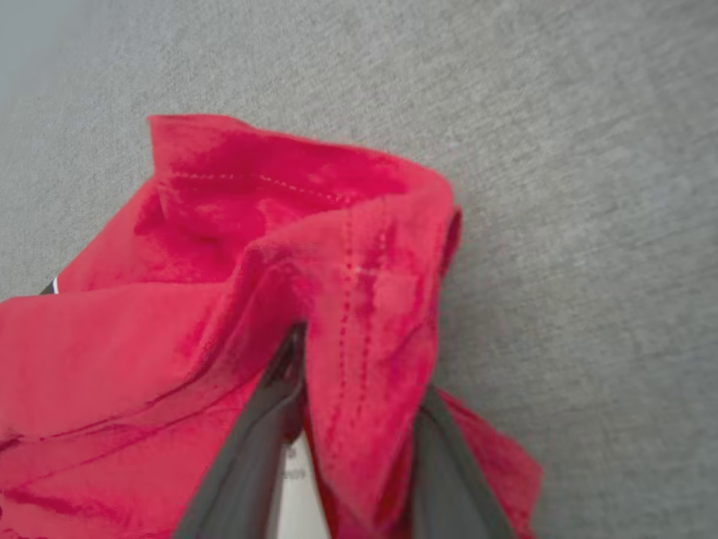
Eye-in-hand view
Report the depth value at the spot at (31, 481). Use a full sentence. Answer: In camera coordinates, the spot at (31, 481) has a depth of 125 mm.
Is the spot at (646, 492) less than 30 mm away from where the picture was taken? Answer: No.
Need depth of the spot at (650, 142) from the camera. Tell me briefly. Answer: The spot at (650, 142) is at a depth of 72 mm.
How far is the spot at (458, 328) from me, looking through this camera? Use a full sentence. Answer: The estimated depth of the spot at (458, 328) from the camera is 84 mm.
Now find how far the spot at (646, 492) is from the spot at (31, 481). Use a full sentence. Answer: The direct distance between the spot at (31, 481) and the spot at (646, 492) works out to 187 mm.
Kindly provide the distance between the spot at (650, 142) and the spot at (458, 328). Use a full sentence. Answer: The direct distance between the spot at (650, 142) and the spot at (458, 328) works out to 52 mm.
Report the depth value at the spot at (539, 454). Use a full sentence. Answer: The spot at (539, 454) appears at a camera distance of 74 mm.
